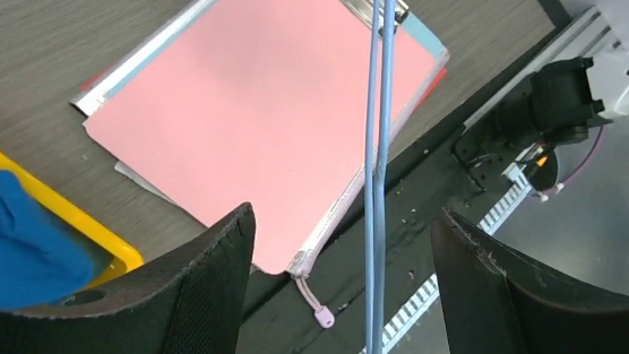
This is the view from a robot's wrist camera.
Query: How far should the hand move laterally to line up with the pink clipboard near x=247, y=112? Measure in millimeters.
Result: Left 103 millimeters.
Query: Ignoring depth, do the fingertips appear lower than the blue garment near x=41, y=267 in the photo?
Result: No.
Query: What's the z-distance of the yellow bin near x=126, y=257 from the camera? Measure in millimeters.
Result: 336 millimeters.
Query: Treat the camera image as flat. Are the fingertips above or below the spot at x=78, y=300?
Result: Above.
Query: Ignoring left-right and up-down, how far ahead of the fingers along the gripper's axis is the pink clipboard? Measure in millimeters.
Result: 236 millimeters.
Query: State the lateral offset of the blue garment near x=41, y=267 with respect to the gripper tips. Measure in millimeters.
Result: Left 223 millimeters.
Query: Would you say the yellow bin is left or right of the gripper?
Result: Left.
